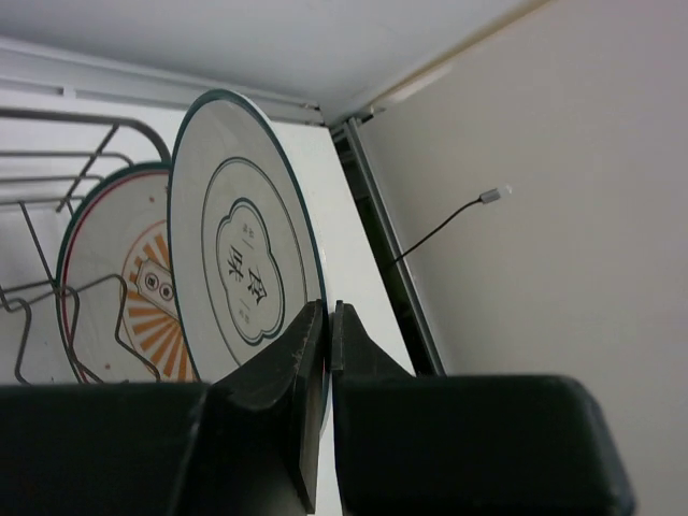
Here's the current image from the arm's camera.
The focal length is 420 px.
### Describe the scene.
A dark gripper is at the edge of a pale round plate with dark markings in its centre. Behind it, another plate with an orange ray design stands by a metal wire rack. The surroundings are mostly white and grey, with a thin dark cable sticking out on the right.

### How far does the spot at pixel 230,51 lie from the point of view of this shot (inches)?
About 20 inches

### So how far away from us is the upright pale plate at 242,269 in this picture (inches)?
About 7 inches

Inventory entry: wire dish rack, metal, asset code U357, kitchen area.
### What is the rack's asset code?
The rack's asset code is U357.

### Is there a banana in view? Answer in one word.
No

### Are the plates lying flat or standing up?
The plates are standing up on their edges.

### please estimate depth for the spot at pixel 440,233
Answer in inches.
About 34 inches

